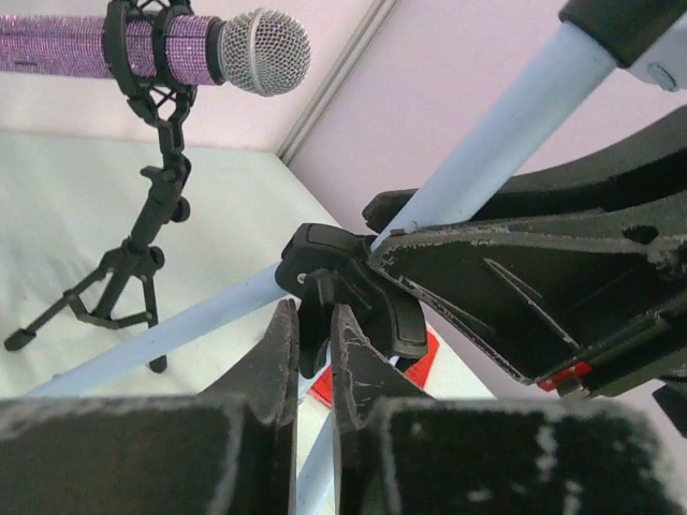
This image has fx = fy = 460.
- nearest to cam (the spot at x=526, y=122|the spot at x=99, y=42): spot at x=526, y=122
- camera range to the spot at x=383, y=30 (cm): 83.9
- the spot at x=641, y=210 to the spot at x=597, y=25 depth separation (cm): 3.1
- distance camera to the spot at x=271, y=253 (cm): 68.6
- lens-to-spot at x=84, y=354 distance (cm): 39.8
